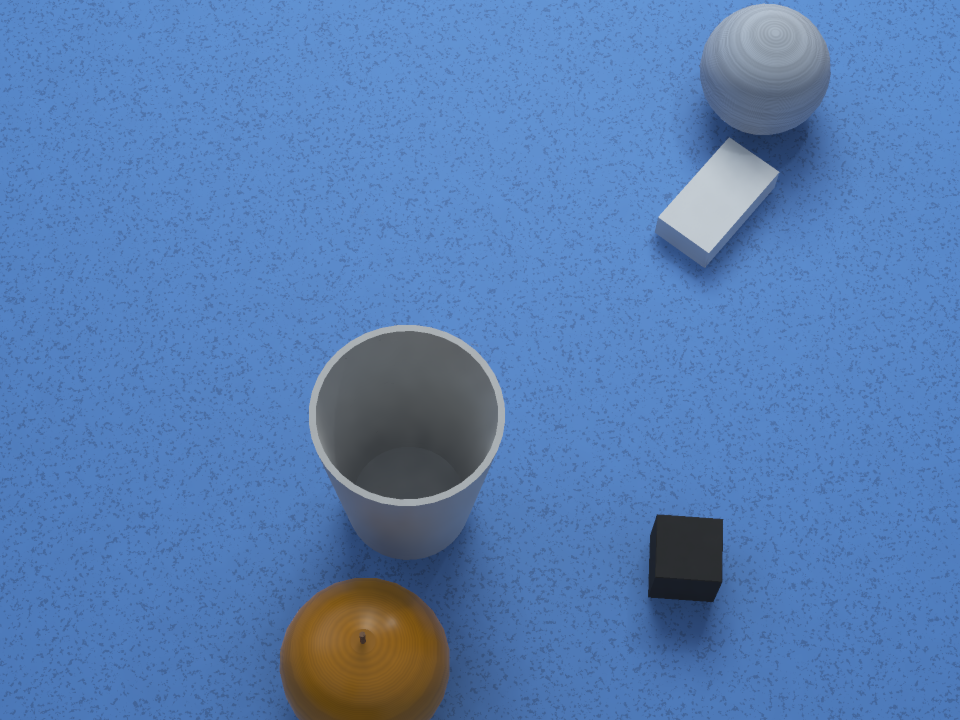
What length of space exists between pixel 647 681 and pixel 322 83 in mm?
360

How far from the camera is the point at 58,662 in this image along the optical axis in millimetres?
904

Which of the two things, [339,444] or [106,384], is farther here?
[106,384]

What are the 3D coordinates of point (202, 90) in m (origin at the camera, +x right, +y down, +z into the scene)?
(-0.146, -0.142, 1.033)

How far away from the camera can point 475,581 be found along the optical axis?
0.926 metres

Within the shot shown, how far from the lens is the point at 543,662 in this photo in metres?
0.911

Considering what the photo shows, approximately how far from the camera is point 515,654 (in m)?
0.912

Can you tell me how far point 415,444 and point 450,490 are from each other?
0.120m

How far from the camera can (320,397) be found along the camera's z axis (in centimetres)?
84.9

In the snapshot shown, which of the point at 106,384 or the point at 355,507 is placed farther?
the point at 106,384

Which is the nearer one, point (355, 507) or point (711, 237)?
point (355, 507)

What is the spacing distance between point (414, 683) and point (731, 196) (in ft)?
1.023

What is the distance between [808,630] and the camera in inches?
36.24

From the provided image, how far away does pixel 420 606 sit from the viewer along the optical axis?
86.2 cm

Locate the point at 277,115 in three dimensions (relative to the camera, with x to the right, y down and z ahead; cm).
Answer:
(-10.6, -12.8, 102.8)

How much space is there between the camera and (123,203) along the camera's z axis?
1.004m

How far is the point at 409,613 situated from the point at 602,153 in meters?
0.293
